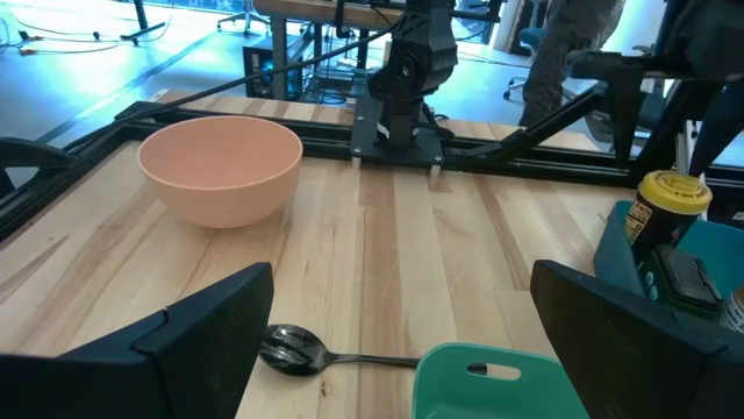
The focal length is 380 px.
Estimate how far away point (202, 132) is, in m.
0.401
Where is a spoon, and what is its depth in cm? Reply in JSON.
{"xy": [295, 354], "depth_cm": 25.9}
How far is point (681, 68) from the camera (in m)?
0.295
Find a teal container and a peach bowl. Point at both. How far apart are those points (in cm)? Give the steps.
Teal container: at (460, 395), depth: about 24.2 cm
Peach bowl: at (217, 162), depth: about 41.7 cm
Offset in the image plane: about 28.8 cm
Depth offset = 41.7 - 24.2 = 17.5 cm
Straight-line distance = sqrt(offset in the image plane^2 + depth offset^2) = sqrt(28.8^2 + 17.5^2) = 33.7 cm
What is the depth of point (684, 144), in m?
0.474
